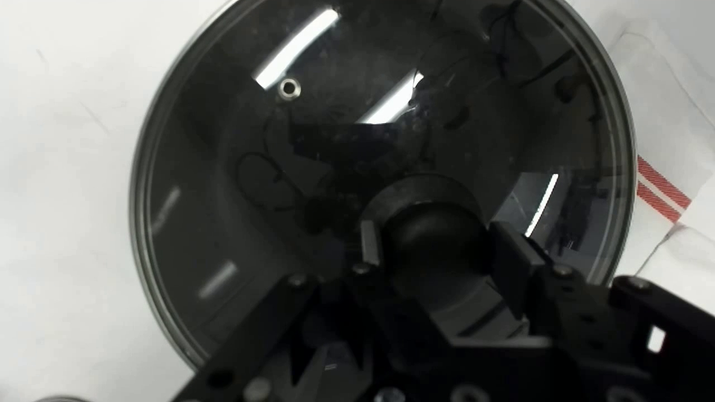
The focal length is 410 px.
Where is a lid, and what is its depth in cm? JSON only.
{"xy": [333, 96], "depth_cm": 23.2}
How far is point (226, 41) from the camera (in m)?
0.20
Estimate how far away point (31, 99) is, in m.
0.26
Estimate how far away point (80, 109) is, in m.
0.27
